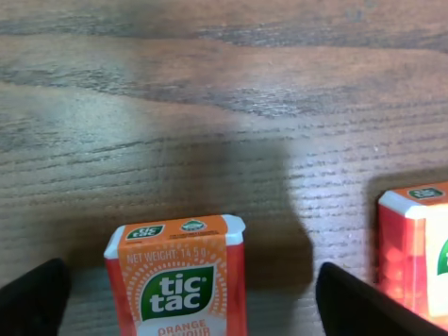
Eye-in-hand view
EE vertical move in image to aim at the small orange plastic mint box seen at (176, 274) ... Up.
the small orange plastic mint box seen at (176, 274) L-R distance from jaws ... 0.2cm left.
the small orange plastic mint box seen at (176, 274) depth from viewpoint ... 8.3cm.
